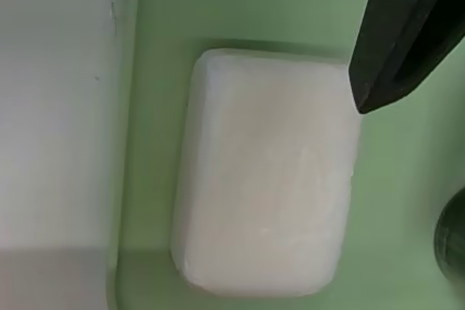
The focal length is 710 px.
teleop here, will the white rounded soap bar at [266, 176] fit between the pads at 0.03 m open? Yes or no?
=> no
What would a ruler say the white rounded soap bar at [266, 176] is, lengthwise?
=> about 0.086 m
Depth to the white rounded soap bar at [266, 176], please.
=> about 0.239 m
